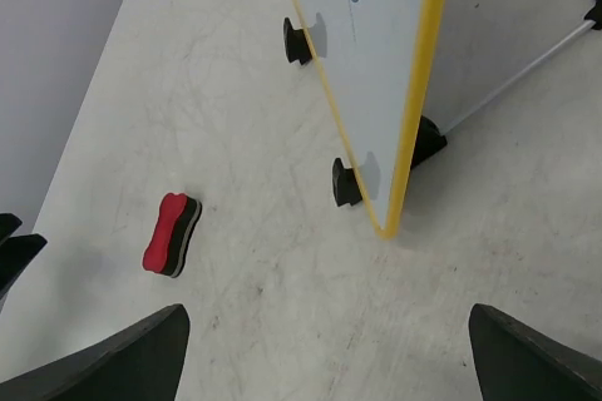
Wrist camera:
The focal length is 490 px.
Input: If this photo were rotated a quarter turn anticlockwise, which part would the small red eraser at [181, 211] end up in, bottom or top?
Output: Bottom.
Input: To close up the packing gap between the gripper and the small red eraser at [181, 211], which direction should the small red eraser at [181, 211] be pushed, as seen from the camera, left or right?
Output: Right.
